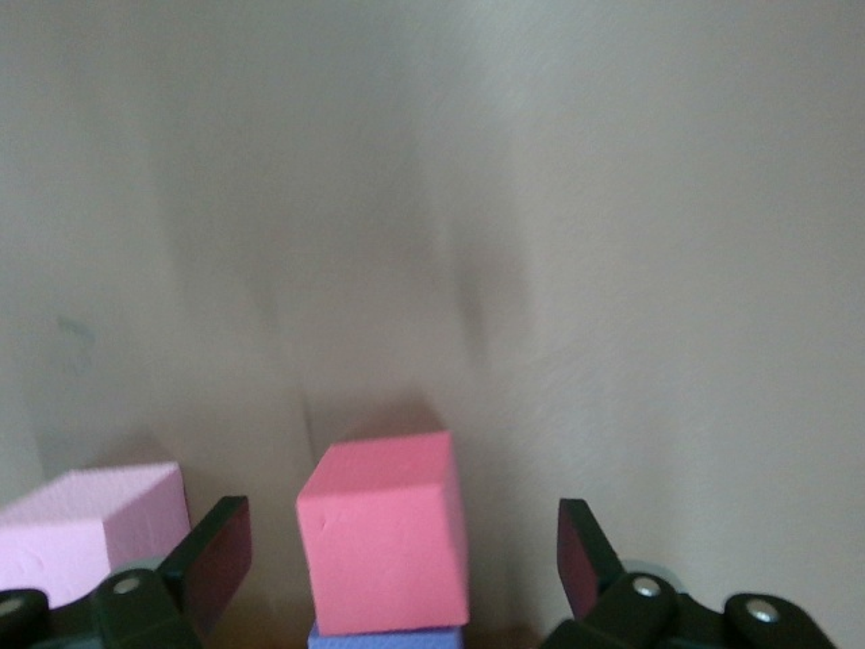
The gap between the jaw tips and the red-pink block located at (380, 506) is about 3 cm.
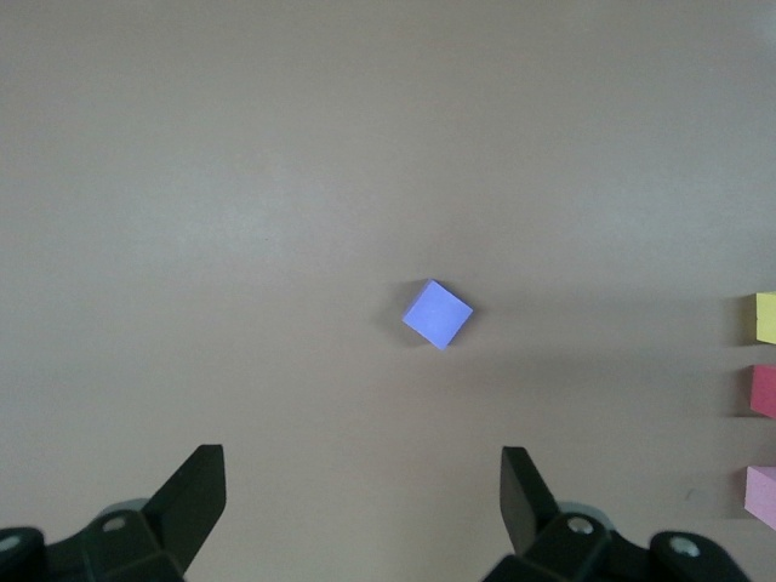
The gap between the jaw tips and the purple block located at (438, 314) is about 39 cm.
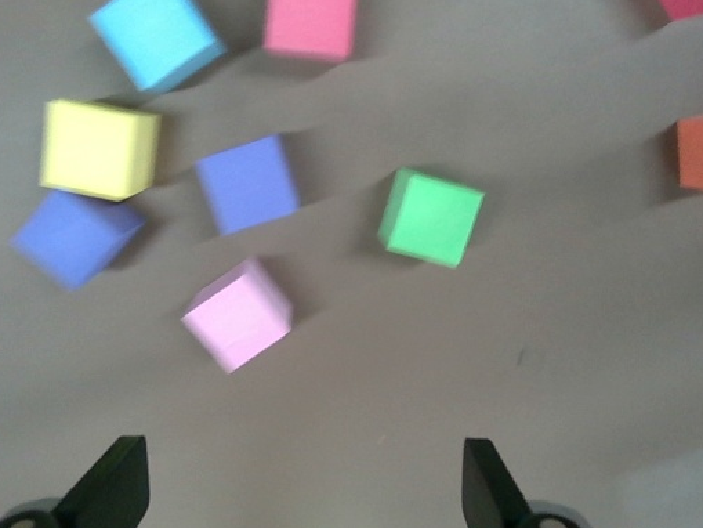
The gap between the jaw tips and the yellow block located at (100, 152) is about 32 cm.
